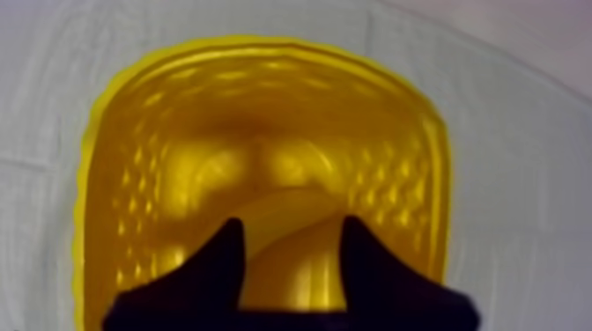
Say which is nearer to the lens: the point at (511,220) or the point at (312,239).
I'd say the point at (312,239).
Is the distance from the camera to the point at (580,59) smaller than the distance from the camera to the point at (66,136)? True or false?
false
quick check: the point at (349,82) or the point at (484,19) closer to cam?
The point at (349,82) is the nearer one.
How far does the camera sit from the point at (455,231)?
284 millimetres, roughly.
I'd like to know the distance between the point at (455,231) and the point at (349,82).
About 185 millimetres.
